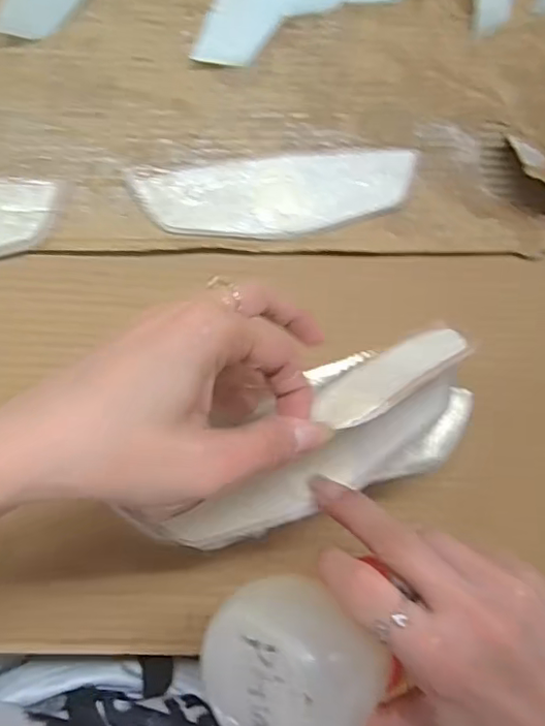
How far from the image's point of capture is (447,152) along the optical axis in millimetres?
383

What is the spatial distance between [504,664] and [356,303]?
0.690 ft

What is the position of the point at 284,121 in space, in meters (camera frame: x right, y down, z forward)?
(0.007, -0.151, 0.363)

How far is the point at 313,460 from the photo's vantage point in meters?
0.295

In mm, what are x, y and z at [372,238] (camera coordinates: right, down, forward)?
(60, -78, 369)

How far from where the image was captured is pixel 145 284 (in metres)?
0.343

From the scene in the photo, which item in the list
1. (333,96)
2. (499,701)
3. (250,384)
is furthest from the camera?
(333,96)

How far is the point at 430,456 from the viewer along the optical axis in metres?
0.318

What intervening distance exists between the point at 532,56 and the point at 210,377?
0.340 meters

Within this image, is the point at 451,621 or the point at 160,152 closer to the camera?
the point at 451,621

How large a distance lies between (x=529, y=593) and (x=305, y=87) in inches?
11.77

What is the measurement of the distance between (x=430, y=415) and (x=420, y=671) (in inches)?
4.83

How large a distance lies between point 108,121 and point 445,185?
0.699 feet

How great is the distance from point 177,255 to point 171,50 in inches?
5.07

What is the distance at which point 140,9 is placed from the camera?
13.63 inches

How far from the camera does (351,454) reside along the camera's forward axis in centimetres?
30.2

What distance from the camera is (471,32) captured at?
0.392m

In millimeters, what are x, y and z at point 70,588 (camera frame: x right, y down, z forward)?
(-116, 129, 337)

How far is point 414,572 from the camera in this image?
25.0 centimetres

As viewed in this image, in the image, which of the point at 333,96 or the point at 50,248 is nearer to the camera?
the point at 50,248

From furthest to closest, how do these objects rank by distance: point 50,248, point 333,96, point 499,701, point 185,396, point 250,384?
point 333,96, point 50,248, point 250,384, point 499,701, point 185,396

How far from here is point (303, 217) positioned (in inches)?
14.08

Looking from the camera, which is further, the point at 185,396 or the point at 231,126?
the point at 231,126
